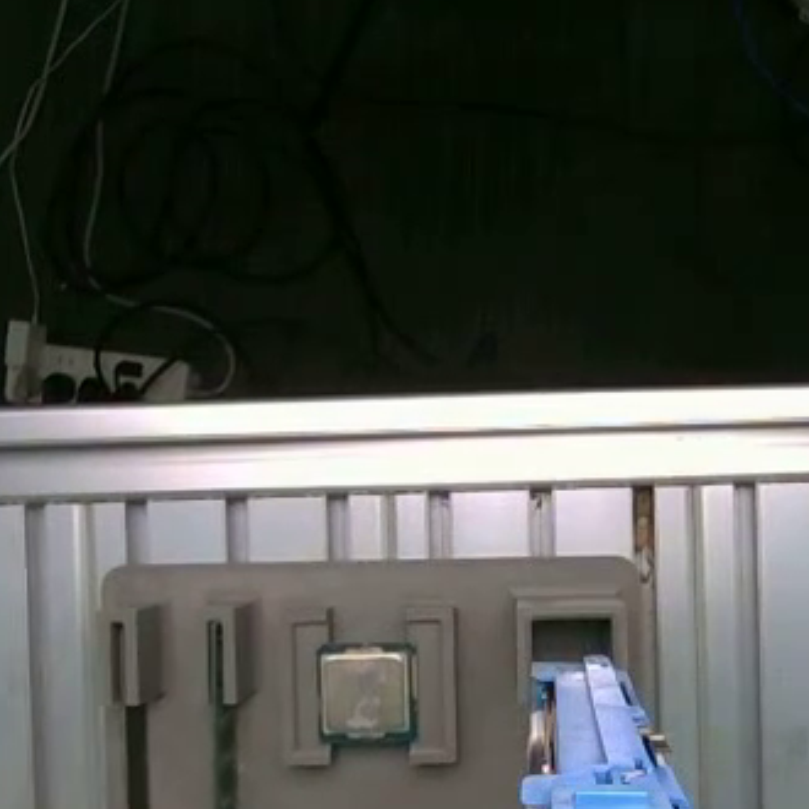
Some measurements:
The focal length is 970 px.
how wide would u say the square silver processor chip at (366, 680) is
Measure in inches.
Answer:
~1.3 inches
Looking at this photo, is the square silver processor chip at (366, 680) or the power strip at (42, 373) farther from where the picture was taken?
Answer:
the power strip
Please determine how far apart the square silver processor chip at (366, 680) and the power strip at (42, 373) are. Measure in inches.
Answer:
~40.6 inches
